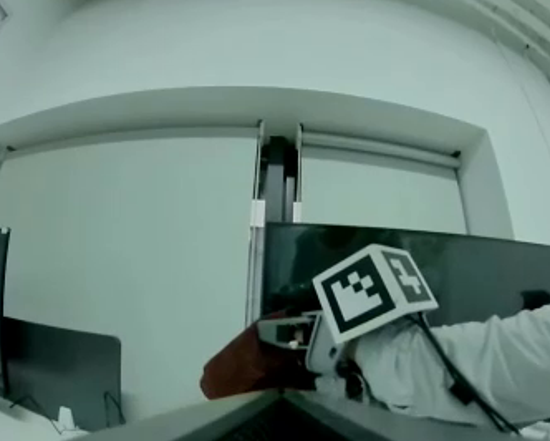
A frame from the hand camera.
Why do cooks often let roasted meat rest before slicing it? Resting helps the meat hold on to more of its juices when it is cut.
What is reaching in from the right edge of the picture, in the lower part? An arm in a light-coloured sleeve
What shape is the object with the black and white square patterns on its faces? It is shaped like a cube.
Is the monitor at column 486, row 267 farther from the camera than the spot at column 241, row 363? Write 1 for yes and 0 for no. 1
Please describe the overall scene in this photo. The photo is a wide-angle view of a pale room with large covered windows set into the wall. On the right, an arm in a light sleeve reaches in beside a gripper-like device with a patterned marker on it, in front of a large dark screen. Another dark panel stands at the lower left, and a reddish-brown object is near the bottom middle.
